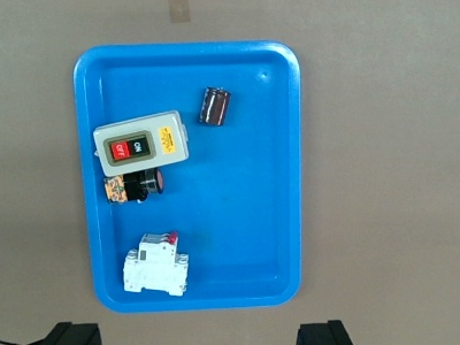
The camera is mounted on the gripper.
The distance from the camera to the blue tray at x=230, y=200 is 0.578 m.
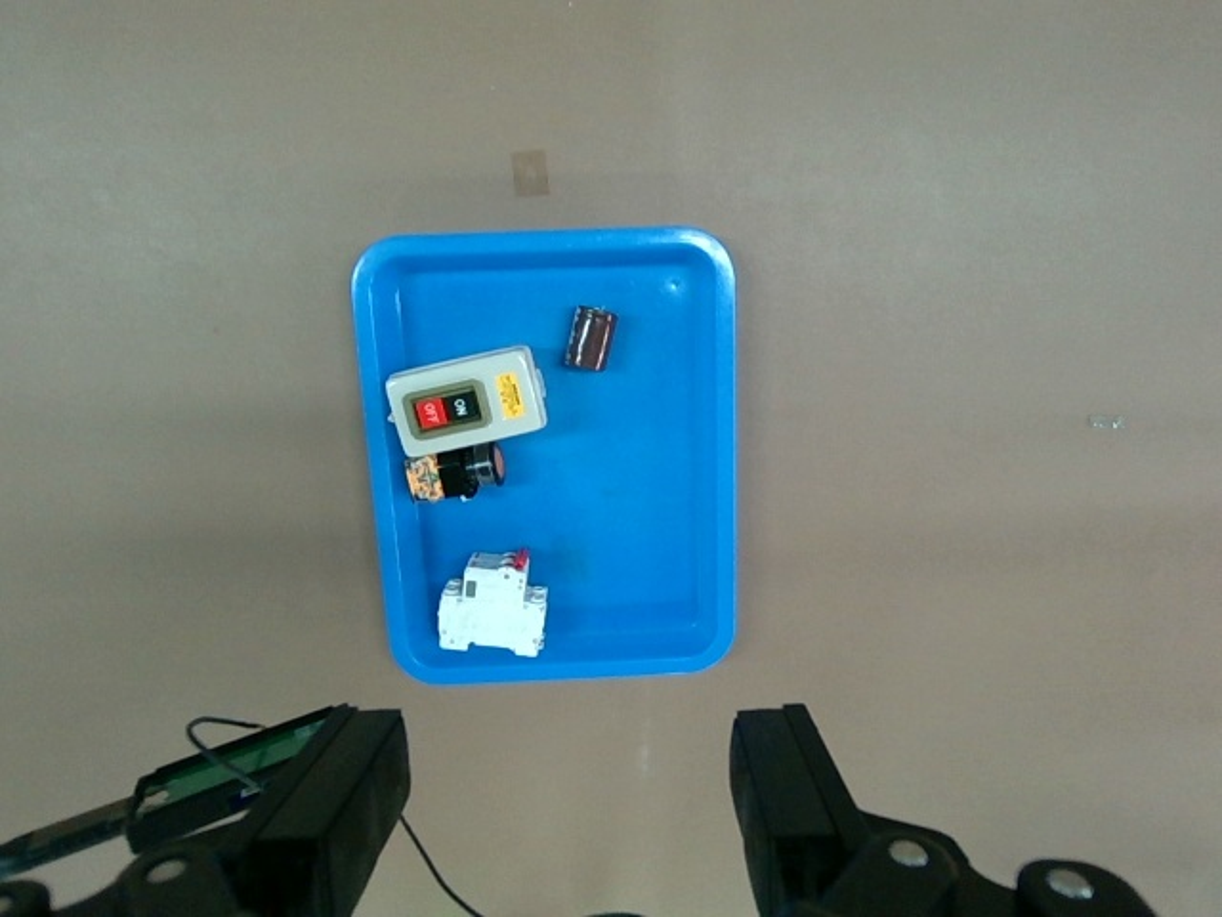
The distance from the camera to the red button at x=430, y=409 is 0.495 m.
